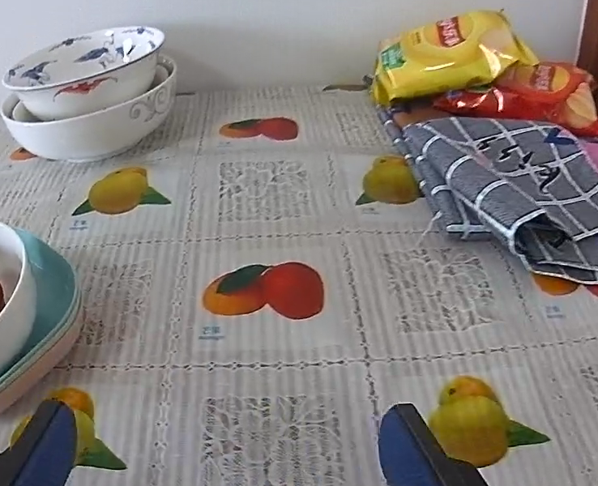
[request] I need to know: is the surface at [265, 109] nearer the camera than the surface at [349, 296] is? Return a boolean.
[reply] false
[request] What's the range from the camera to the surface at [60, 99]? (Unit: cm) Just the number.
[reply] 41.9
[request] Estimate the distance between the camera and the surface at [264, 195]. (Unit: cm) Just the number.
[reply] 43.0
[request] Give the depth of the surface at [404, 282] relative to the camera. (Unit: cm) Just the number.
[reply] 35.3
[request] Say how far the surface at [265, 109] is from the surface at [404, 282]. (Unit: cm) Just the number.
[reply] 30.0
[request] Quick one: depth of the surface at [423, 256]? (Unit: cm) Just the number.
[reply] 37.2
